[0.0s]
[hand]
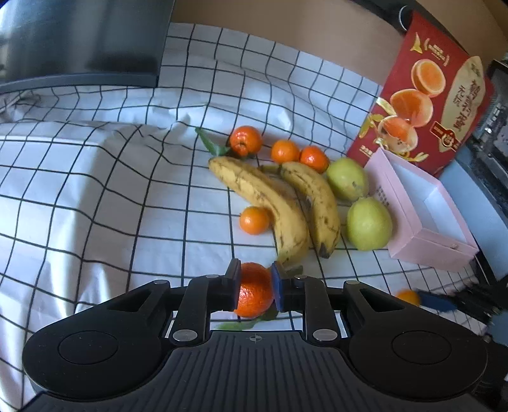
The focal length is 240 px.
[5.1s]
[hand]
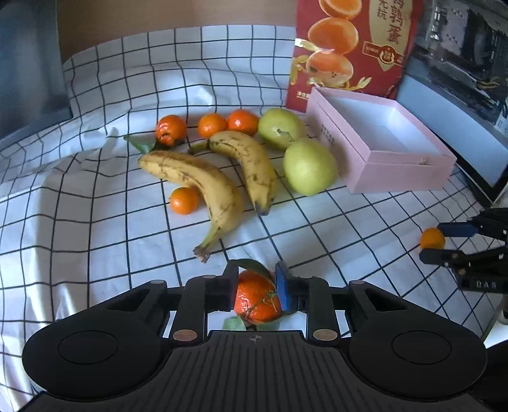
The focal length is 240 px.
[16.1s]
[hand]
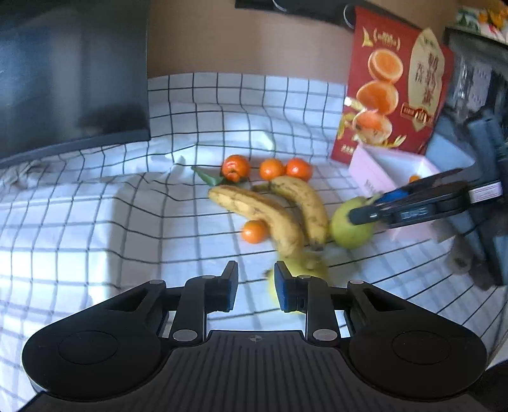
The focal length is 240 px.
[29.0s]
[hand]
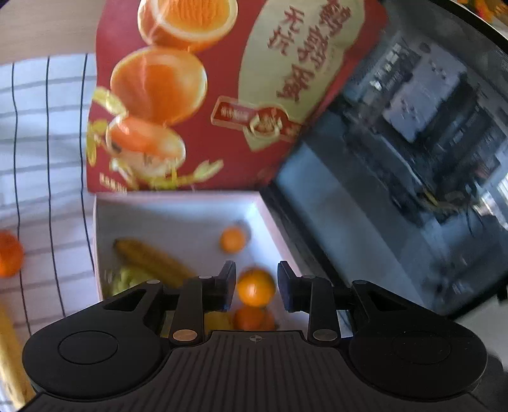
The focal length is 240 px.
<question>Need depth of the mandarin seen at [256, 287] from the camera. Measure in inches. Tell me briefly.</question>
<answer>That's 9.0 in.</answer>
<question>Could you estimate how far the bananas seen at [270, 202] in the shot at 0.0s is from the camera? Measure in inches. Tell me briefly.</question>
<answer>I'd say 9.9 in.</answer>
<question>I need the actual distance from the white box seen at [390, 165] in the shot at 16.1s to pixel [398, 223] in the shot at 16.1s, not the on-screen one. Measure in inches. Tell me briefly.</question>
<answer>Roughly 13.0 in in a straight line.</answer>
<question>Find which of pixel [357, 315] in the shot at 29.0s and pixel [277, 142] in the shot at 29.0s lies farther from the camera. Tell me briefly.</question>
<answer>Pixel [277, 142] in the shot at 29.0s is further away.</answer>
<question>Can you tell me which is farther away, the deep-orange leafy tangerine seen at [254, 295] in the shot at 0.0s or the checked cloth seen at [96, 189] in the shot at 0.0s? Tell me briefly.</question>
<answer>The checked cloth is more distant.</answer>
